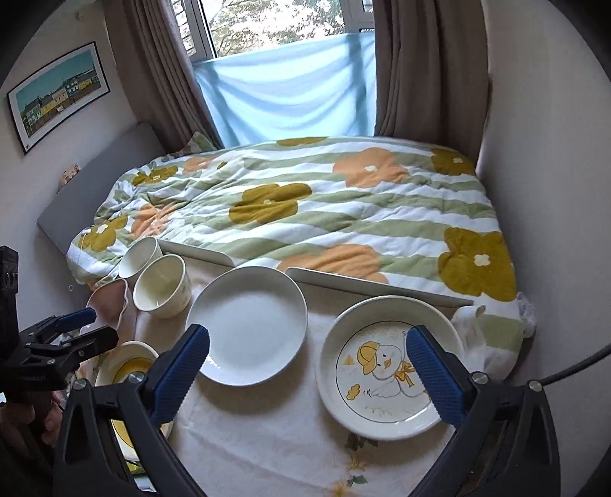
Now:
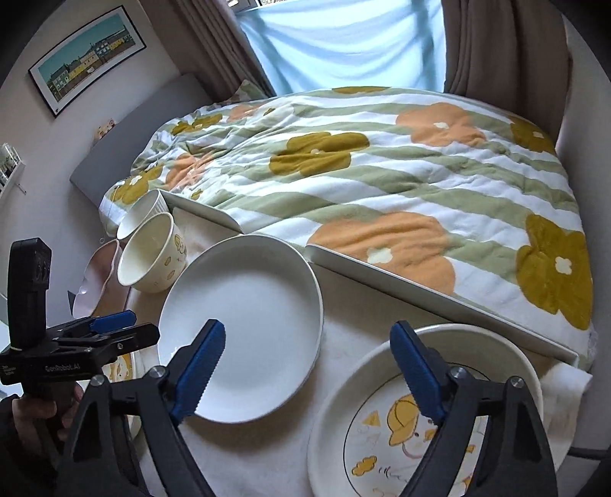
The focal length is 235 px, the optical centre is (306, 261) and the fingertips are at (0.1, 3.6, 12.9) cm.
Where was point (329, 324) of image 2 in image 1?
[310, 314]
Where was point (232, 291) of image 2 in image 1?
[238, 306]
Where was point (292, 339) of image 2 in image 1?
[287, 327]
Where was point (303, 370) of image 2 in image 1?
[297, 343]
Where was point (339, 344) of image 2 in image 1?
[317, 324]
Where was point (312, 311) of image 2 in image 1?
[299, 309]
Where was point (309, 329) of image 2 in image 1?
[298, 320]
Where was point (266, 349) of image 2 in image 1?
[270, 337]
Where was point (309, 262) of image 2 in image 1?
[292, 279]
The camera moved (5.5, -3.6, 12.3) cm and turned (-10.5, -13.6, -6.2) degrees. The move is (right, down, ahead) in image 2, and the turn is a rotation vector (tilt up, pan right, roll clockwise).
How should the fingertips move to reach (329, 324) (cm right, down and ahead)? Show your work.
Same point in image 1: (310, 314)
Lens distortion: small
Corrected for the turn = (310, 314) rotated by (10.5, 13.6, 6.2) degrees = (363, 274)
Parallax in y = 274 − 324 = -50 px
Pixels from centre = 274 − 261 = 13 px
Depth = (focal length × move down − pixels from centre × move ahead) ÷ parallax = (235 × (-3.6) − 13 × 12.3) ÷ (-50) = (-846 − 159.9) ÷ (-50) = -1005.9 ÷ (-50) = 20.1 cm
Right of the camera ≈ 2.1 cm
Down from the camera ≈ 5.6 cm
Offset = (right, down, depth) − fingertips = (2.1, 5.6, 20.1) − (0.1, 3.6, 12.9) = (2.0, 2.0, 7.2) cm
Between the fingers? no
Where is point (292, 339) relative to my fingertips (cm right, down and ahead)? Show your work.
Same point in image 1: (287, 327)
Lens distortion: small
Corrected for the turn = (287, 327) rotated by (10.5, 13.6, 6.2) degrees = (338, 283)
Parallax in y = 283 − 339 = -56 px
Pixels from centre = 283 − 261 = 22 px
Depth = (focal length × move down − pixels from centre × move ahead) ÷ parallax = (235 × (-3.6) − 22 × 12.3) ÷ (-56) = (-846 − 270.6) ÷ (-56) = -1116.6 ÷ (-56) = 19.9 cm
Right of the camera ≈ -1.2 cm
Down from the camera ≈ 6.9 cm
Offset = (right, down, depth) − fingertips = (-1.2, 6.9, 19.9) − (0.1, 3.6, 12.9) = (-1.3, 3.3, 7.0) cm
Between the fingers? no
